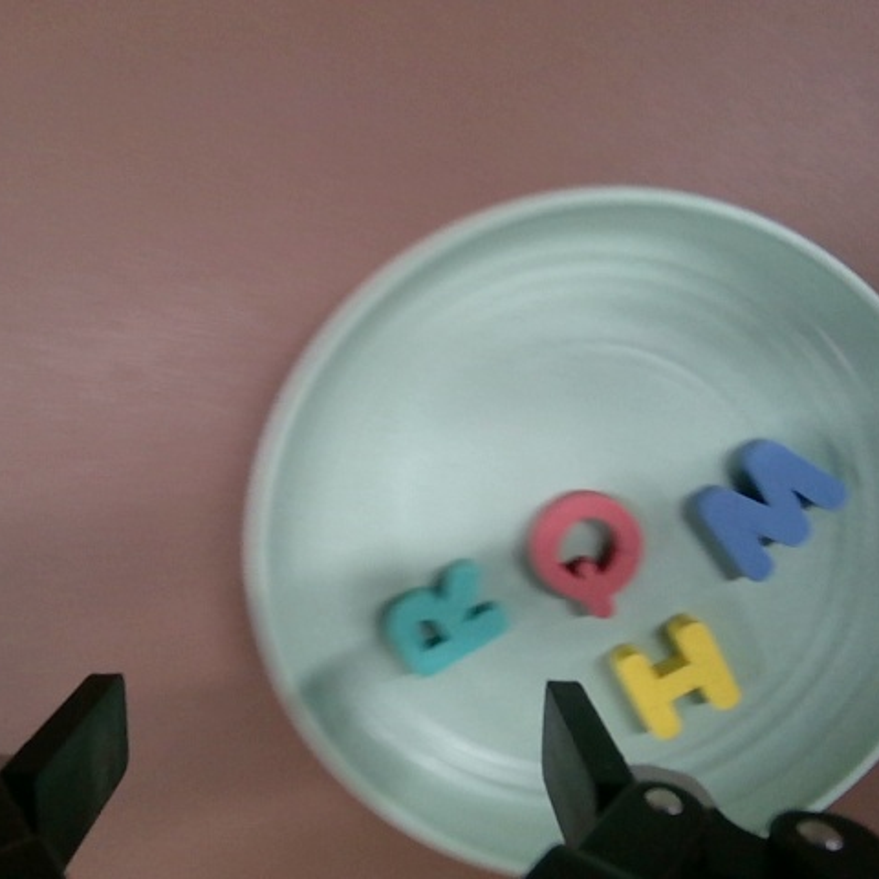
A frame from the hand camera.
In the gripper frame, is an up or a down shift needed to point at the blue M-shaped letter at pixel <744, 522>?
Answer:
In the gripper frame, pointing straight at the blue M-shaped letter at pixel <744, 522> requires the gripper to move up.
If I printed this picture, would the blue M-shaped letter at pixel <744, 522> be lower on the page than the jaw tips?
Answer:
No.
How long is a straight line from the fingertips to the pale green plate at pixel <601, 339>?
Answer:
The distance from the fingertips to the pale green plate at pixel <601, 339> is 13.2 centimeters.
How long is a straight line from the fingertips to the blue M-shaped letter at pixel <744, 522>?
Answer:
The distance from the fingertips to the blue M-shaped letter at pixel <744, 522> is 13.4 centimeters.
